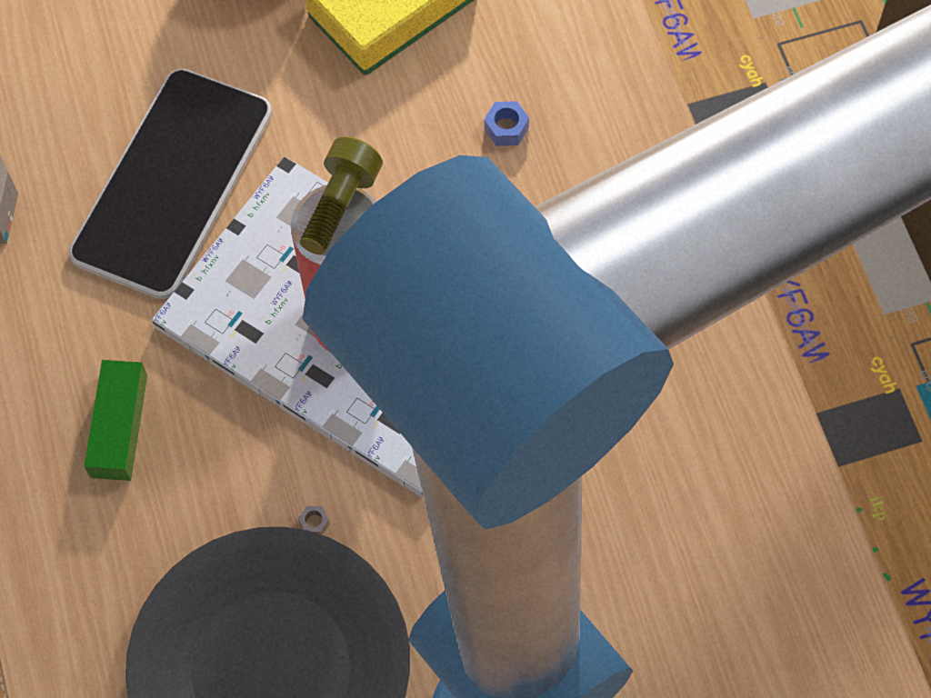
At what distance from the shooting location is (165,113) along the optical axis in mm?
1269

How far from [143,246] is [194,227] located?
0.035 metres

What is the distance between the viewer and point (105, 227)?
1235 millimetres

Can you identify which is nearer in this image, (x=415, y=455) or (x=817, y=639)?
(x=415, y=455)

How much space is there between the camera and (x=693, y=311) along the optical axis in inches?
22.93

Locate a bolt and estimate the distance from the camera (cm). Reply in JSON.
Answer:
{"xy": [336, 196], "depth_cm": 105.9}

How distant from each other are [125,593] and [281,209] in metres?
0.265

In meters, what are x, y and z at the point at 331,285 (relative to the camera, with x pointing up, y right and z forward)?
(0.018, -0.039, 0.558)

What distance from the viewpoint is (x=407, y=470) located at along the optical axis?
1.160 meters

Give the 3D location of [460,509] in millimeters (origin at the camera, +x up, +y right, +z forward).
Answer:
(-54, -2, 642)

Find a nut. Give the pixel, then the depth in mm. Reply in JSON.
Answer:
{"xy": [314, 512], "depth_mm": 1158}

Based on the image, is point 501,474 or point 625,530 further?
point 625,530

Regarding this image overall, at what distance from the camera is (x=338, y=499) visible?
1167 millimetres

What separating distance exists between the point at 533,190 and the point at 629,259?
27.14 inches

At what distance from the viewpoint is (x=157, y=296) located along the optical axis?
1219mm

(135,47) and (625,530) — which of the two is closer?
(625,530)

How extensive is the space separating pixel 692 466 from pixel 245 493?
0.273 m

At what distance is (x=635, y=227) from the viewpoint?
57.1 centimetres

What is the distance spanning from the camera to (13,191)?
1.243 metres
